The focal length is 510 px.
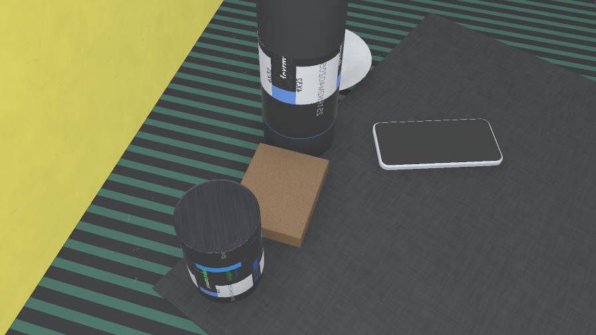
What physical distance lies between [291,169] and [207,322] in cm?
18.8

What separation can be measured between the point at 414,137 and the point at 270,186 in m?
0.192

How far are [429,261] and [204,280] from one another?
0.231m

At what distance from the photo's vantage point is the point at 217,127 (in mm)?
643

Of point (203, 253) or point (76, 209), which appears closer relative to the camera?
point (203, 253)

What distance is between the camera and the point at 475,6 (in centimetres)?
80.9

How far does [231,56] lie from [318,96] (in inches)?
9.59

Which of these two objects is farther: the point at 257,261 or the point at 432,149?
the point at 432,149

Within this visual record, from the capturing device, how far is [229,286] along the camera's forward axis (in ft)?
1.525

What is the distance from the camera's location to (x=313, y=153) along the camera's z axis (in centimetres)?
60.4

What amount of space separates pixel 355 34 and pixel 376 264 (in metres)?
0.354

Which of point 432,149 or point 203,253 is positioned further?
point 432,149

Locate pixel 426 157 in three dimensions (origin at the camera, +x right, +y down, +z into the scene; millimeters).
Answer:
(151, -11, 604)

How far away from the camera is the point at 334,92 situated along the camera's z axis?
549 millimetres

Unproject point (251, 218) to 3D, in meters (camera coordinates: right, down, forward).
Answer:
(-0.039, 0.043, 0.429)

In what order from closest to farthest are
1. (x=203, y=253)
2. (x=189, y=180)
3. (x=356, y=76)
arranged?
(x=203, y=253)
(x=189, y=180)
(x=356, y=76)

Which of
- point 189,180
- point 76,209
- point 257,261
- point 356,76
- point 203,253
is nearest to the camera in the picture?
point 203,253

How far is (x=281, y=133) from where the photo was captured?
0.578 m

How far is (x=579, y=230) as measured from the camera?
0.554 meters

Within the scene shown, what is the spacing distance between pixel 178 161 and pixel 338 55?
0.233 metres

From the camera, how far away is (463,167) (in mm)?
606

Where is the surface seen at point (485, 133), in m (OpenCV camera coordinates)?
(0.231, -0.042, 0.629)

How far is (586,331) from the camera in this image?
48.6 cm
